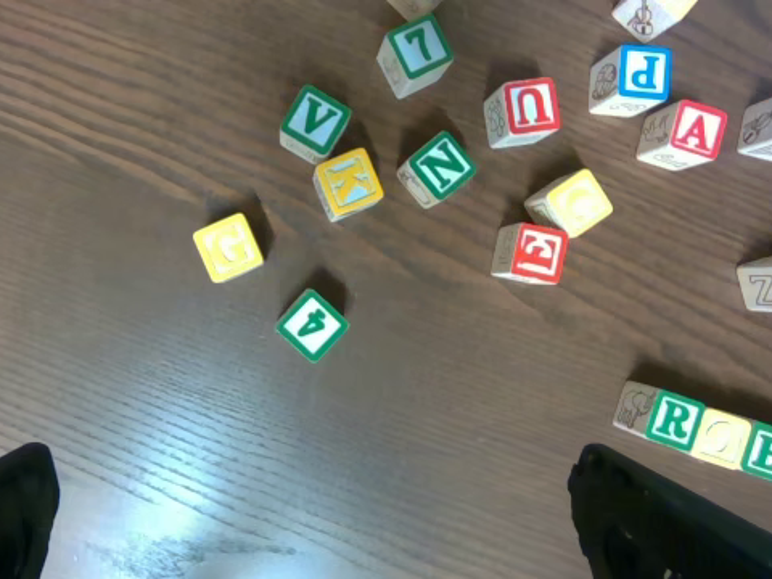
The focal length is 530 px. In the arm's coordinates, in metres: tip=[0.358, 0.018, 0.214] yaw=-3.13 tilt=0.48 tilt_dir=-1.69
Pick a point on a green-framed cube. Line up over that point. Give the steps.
Green-framed cube: pixel (311, 327)
Where the gripper would land: (281, 351)
Gap right in the image ≈ 0.015 m
Gap up in the image ≈ 0.017 m
Image right, in the arm's axes = (cos(yaw), sin(yaw)) = (cos(-3.13), sin(-3.13)) = (-1.000, -0.012)
Image up, in the arm's axes = (-sin(yaw), cos(yaw)) = (0.012, -1.000)
Move = gap right × image right + gap up × image up = 0.015 × (-1.000, -0.012) + 0.017 × (0.012, -1.000) = (-0.015, -0.017) m
New position = tip + move = (0.358, 0.018) + (-0.015, -0.017) = (0.343, 0.001) m
Distance to move = √((-0.015)² + (-0.017)²) = 0.023 m
Lined up already (within 0.02 m)? 0.023 ≥ 0.02, so no
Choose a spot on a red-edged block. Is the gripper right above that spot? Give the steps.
Red-edged block: pixel (528, 259)
Where the gripper would land: (281, 351)
Gap right in the image ≈ 0.137 m
Gap up in the image ≈ 0.055 m
Image right, in the arm's axes = (cos(yaw), sin(yaw)) = (cos(-3.13), sin(-3.13)) = (-1.000, -0.012)
Image up, in the arm's axes = (-sin(yaw), cos(yaw)) = (0.012, -1.000)
Move = gap right × image right + gap up × image up = 0.137 × (-1.000, -0.012) + 0.055 × (0.012, -1.000) = (-0.136, -0.057) m
New position = tip + move = (0.358, 0.018) + (-0.136, -0.057) = (0.222, -0.039) m
Distance to move = √((-0.136)² + (-0.057)²) = 0.147 m
Lined up (within 0.02 m)? 0.147 ≥ 0.02, so no
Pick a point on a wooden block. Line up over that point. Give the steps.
Wooden block: pixel (682, 131)
Where the gripper would land: (281, 351)
Gap right in the image ≈ 0.228 m
Gap up in the image ≈ 0.130 m
Image right, in the arm's axes = (cos(yaw), sin(yaw)) = (cos(-3.13), sin(-3.13)) = (-1.000, -0.012)
Image up, in the arm's axes = (-sin(yaw), cos(yaw)) = (0.012, -1.000)
Move = gap right × image right + gap up × image up = 0.228 × (-1.000, -0.012) + 0.130 × (0.012, -1.000) = (-0.226, -0.133) m
New position = tip + move = (0.358, 0.018) + (-0.226, -0.133) = (0.132, -0.115) m
Distance to move = √((-0.226)² + (-0.133)²) = 0.262 m
Lined up already (within 0.02 m)? 0.262 ≥ 0.02, so no
